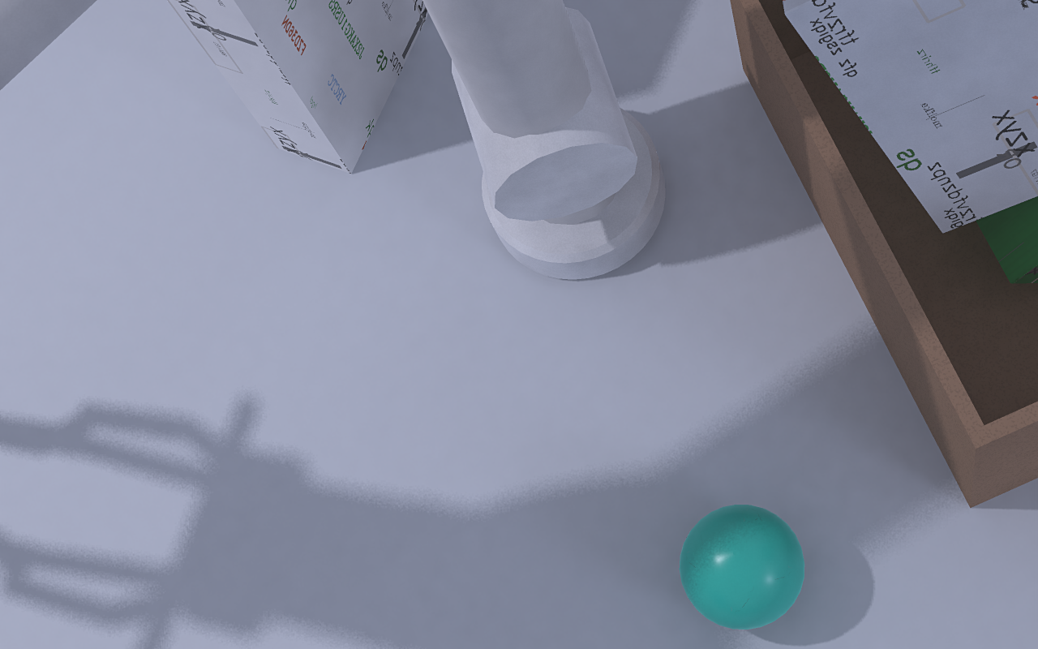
Tell me: the ball @ (742, 566) or the spot at pixel (812, 70), which is nearer the camera? Answer: the ball @ (742, 566)
Tell me: the spot at pixel (426, 112) or the spot at pixel (757, 570), which is nearer the camera? Answer: the spot at pixel (757, 570)
In this picture, how far from the camera is the spot at pixel (625, 220), in cm? Answer: around 112.0 cm
please estimate depth for the spot at pixel (48, 501)
(Unit: cm) Answer: around 117.0 cm
70 cm — is the spot at pixel (700, 169) closer than that to the camera? Answer: no
Tell me the distance from the camera to the spot at pixel (840, 460). (Unit: cm) Answer: around 108.5 cm
What distance separates the ball @ (742, 566) from the spot at pixel (812, 70), in cm? Answer: around 32.4 cm
